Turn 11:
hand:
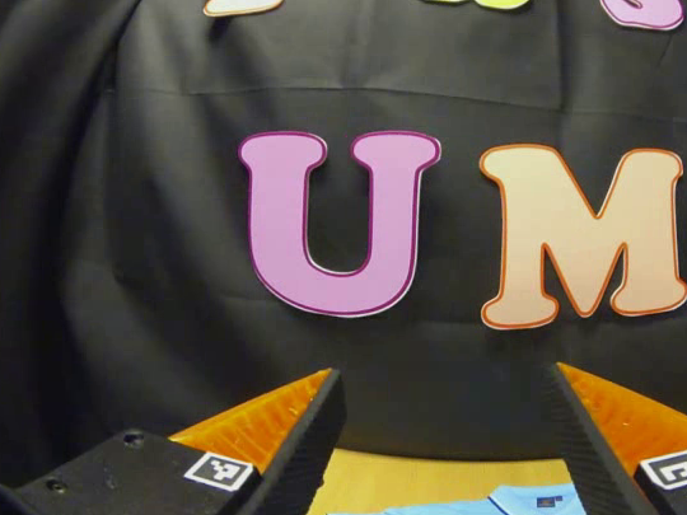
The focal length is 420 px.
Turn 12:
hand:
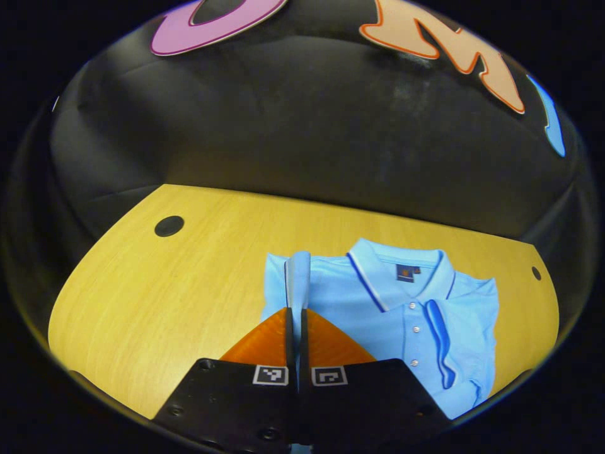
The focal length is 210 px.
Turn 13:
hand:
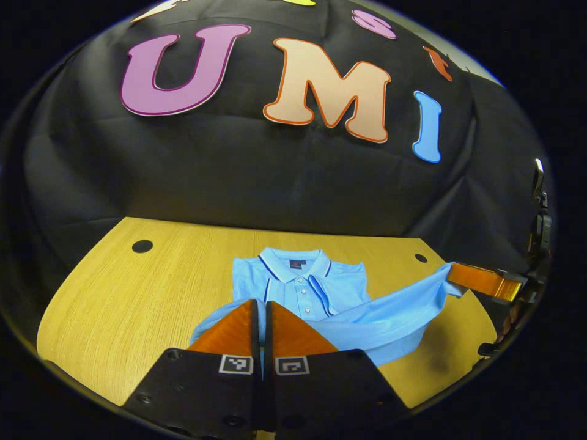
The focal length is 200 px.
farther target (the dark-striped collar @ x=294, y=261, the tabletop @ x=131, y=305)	the dark-striped collar
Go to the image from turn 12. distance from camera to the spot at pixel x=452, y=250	27 centimeters
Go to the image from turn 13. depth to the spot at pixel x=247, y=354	7 centimeters
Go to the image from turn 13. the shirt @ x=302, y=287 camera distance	35 centimeters
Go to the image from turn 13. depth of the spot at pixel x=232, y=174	41 centimeters
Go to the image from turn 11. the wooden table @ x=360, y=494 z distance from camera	54 centimeters
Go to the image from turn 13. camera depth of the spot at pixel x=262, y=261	39 centimeters
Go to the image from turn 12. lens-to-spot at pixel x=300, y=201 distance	34 centimeters
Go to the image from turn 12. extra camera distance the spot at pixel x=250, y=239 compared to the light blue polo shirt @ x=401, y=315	9 centimeters
